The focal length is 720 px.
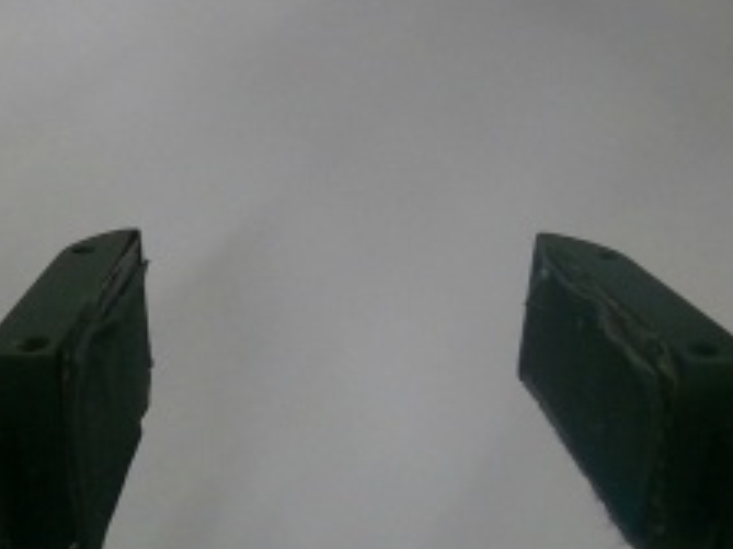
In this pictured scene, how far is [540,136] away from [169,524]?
0.576 ft

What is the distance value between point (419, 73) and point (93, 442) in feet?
0.653

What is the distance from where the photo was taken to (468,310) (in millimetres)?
216

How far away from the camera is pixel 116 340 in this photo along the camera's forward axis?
0.086 m

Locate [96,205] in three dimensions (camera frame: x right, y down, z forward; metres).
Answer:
(-0.075, -0.019, 0.193)

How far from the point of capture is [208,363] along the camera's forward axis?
18.5cm

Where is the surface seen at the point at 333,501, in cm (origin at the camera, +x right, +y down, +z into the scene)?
(-0.9, 5.8, 18.0)

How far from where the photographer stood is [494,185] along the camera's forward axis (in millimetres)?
239

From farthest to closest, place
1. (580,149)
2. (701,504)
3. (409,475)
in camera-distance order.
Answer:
(580,149) → (409,475) → (701,504)

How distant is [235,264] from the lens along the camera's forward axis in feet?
0.652

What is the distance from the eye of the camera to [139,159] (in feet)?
0.666

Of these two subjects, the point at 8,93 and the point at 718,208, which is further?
the point at 718,208

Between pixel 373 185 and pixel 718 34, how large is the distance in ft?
0.582

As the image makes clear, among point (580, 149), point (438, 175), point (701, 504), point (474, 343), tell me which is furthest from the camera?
point (580, 149)

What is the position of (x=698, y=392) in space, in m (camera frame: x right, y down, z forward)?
(0.035, 0.013, 0.079)

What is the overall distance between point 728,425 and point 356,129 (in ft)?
0.556

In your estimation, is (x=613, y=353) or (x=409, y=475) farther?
(x=409, y=475)

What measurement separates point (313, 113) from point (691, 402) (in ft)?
0.563

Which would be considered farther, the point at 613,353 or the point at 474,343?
the point at 474,343

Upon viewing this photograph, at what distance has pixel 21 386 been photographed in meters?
0.070

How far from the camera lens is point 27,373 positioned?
7.0 cm

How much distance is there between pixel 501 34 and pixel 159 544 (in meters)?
0.210

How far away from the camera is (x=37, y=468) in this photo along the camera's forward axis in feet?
0.238
